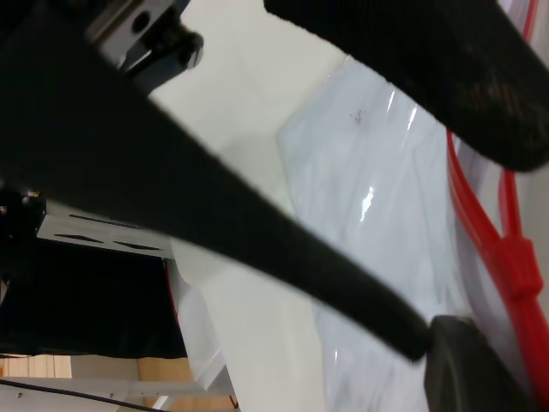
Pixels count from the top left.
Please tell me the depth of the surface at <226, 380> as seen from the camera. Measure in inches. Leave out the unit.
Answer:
38.3
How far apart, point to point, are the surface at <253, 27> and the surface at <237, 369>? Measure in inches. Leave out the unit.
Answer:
11.7
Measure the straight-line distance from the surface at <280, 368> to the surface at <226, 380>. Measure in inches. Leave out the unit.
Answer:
25.8
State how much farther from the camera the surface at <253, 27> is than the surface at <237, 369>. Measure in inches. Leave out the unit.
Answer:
3.0
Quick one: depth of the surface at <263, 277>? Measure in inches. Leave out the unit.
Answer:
15.5
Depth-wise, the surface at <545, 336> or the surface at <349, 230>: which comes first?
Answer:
surface at <545, 336>
